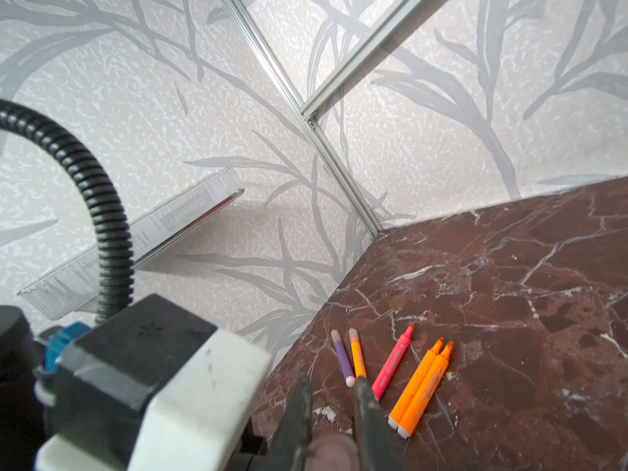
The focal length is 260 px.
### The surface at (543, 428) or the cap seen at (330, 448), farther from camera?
the surface at (543, 428)

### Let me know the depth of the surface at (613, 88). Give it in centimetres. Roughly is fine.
35 centimetres

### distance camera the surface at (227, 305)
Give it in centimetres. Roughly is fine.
61 centimetres

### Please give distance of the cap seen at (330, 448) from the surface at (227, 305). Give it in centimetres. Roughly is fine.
60 centimetres

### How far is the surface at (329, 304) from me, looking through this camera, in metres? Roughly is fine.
0.65 metres

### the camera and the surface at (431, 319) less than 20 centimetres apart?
no

